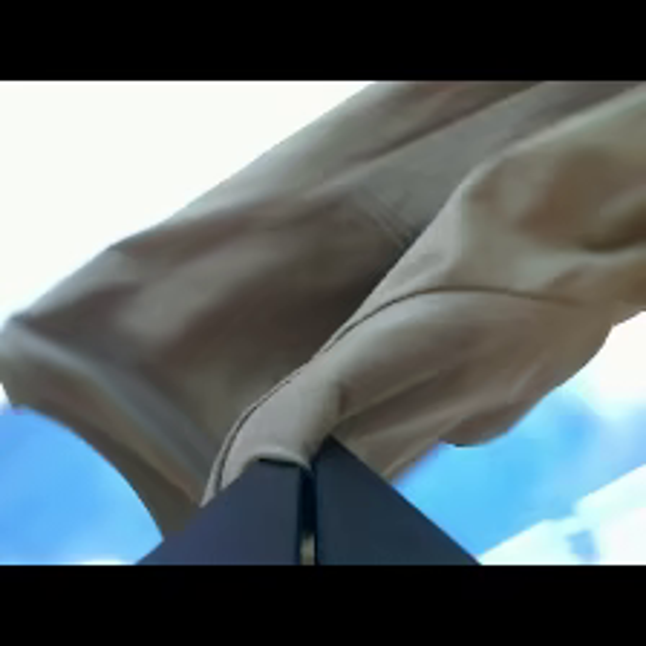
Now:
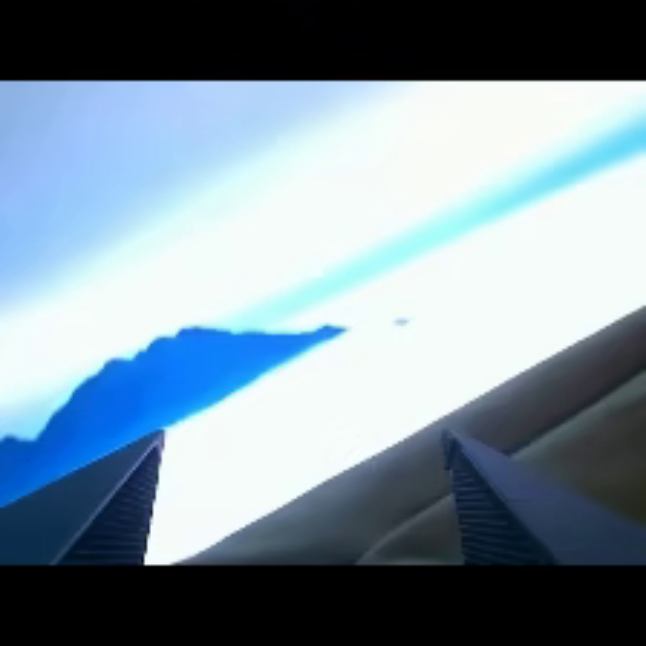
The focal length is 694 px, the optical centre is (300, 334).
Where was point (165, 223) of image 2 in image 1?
out of view
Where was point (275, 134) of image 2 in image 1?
out of view
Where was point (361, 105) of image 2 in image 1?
out of view
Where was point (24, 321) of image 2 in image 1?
out of view
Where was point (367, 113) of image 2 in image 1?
out of view
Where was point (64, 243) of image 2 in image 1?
out of view
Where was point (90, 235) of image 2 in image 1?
out of view
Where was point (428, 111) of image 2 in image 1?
out of view
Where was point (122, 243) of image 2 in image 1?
out of view
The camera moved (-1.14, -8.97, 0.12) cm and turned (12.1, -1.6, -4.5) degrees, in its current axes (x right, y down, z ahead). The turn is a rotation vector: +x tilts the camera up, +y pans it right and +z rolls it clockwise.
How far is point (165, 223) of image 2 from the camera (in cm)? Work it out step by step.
Same point in image 1: out of view, so can't triangulate
Depth by eye ≈ 38.7 cm
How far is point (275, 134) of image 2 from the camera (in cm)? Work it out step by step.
Same point in image 1: out of view, so can't triangulate
Depth by eye ≈ 38.0 cm
